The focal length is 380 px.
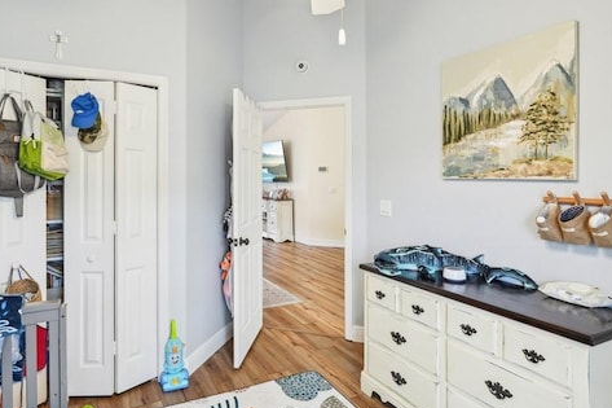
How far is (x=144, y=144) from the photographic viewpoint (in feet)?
7.61

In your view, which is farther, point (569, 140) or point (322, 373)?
point (322, 373)

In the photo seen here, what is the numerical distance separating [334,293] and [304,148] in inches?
146

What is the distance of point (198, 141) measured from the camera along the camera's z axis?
2639mm

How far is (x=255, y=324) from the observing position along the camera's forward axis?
3.13 metres

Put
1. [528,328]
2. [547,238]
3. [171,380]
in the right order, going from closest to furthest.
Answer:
1. [528,328]
2. [547,238]
3. [171,380]

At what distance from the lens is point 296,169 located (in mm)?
7697

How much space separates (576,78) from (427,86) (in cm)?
89

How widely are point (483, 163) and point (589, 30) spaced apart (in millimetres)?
794

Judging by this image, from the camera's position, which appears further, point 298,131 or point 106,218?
point 298,131

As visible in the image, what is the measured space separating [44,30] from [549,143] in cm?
280

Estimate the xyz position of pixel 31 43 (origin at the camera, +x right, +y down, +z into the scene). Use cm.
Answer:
(-154, -90, 195)

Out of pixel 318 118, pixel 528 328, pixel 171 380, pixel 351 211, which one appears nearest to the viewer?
pixel 528 328

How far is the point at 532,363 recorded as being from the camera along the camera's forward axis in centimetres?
164

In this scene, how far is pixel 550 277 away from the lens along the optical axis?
2059 millimetres

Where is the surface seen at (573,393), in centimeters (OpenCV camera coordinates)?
(98, 69, 152)

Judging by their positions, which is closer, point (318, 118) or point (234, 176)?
point (234, 176)

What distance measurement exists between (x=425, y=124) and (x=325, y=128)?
15.0 feet

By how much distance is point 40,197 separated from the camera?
2053mm

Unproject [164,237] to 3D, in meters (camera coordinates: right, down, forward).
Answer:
(-0.93, 0.22, 2.43)

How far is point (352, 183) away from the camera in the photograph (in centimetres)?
312

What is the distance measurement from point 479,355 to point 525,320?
0.31 m

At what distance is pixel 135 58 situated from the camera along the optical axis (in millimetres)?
2272
